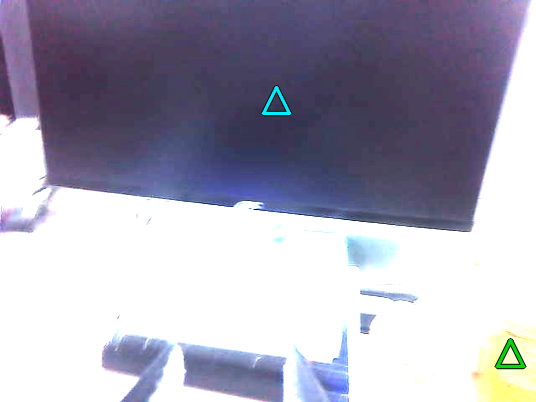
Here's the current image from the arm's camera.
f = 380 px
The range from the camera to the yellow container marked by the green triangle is 0.386 metres.
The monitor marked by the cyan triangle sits 0.406 metres from the camera.
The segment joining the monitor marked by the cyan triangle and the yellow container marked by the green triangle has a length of 0.353 metres.
